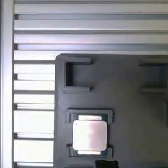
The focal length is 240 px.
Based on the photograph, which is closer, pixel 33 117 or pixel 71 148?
pixel 71 148

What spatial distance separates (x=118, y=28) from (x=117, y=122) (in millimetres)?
120

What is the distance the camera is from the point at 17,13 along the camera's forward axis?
0.32m

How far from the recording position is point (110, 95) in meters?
0.31

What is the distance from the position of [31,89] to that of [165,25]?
0.19 meters

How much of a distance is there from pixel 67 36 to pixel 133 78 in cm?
10.0

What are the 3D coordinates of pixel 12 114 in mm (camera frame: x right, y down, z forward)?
(-94, 40, 321)

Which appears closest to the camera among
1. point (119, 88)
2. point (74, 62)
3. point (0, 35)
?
point (74, 62)

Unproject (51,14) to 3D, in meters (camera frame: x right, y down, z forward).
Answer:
(-0.043, -0.091, 0.323)

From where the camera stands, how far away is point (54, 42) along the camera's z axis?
32.0 centimetres

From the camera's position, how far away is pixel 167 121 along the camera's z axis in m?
0.30

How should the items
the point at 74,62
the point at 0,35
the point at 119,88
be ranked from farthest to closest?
the point at 0,35 > the point at 119,88 > the point at 74,62

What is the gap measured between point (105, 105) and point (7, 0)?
187mm

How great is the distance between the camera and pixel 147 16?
12.32 inches

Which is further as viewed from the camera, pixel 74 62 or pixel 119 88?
pixel 119 88

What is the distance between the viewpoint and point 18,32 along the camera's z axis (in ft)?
1.06

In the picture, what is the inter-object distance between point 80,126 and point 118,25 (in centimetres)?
13.7

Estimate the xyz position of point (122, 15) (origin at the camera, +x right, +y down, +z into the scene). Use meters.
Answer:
(0.050, -0.087, 0.315)

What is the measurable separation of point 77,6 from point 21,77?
118 mm

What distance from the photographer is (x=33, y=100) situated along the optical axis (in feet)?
1.05

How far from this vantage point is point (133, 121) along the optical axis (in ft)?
1.01

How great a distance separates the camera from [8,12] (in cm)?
32.3
